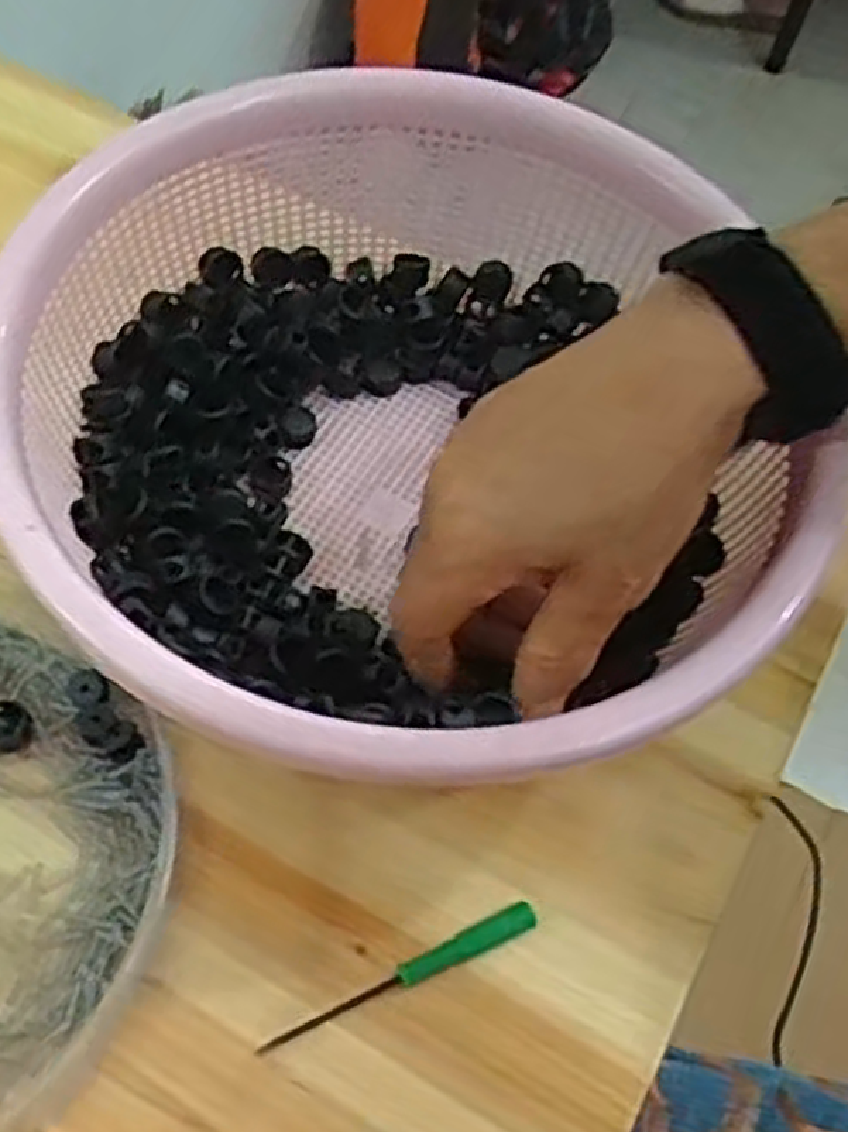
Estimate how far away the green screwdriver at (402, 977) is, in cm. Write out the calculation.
Opposite edges: (256, 1050), (535, 911)
Real size across the view ≈ 10.1 cm
Size in the image = √((535 - 256)² + (1050 - 911)²) = 312 px
Focal length ≈ 1120 px
Depth = focal length · real size / size in the image = 1120 · 10.1 / 312 = 36.3 cm
